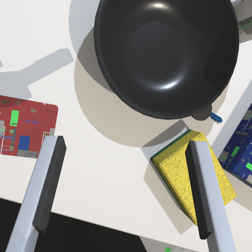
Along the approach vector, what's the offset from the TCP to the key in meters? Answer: 0.114
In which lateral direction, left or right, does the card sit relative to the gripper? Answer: left
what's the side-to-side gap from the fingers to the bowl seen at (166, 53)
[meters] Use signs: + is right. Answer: +0.038
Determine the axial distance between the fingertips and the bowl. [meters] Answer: 0.146
